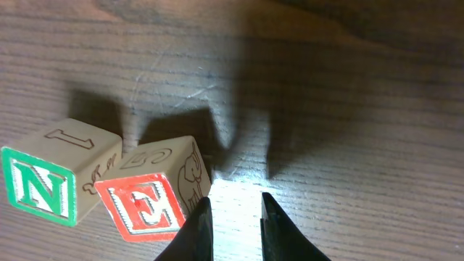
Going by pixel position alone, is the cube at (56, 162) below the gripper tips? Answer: No.
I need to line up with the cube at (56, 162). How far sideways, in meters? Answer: 0.063 m to the left.
